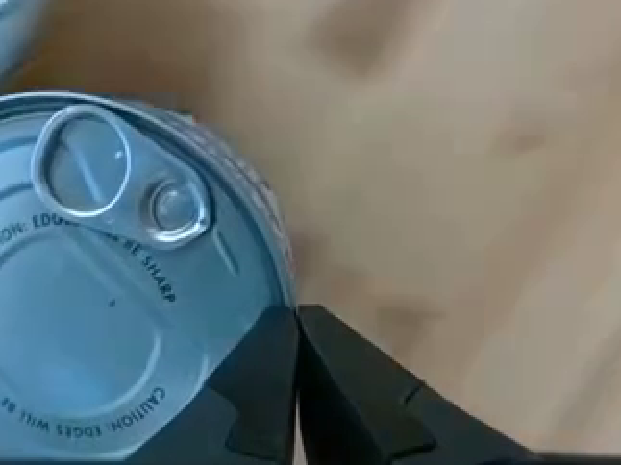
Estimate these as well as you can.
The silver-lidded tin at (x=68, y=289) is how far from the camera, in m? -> 0.106 m.
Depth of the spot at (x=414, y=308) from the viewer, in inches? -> Maybe 6.3 in.
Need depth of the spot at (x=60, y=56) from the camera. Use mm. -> Its depth is about 134 mm.
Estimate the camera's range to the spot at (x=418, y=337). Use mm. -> That's 162 mm.
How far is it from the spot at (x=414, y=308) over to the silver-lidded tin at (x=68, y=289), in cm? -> ~8.8 cm
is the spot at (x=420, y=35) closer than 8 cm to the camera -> no
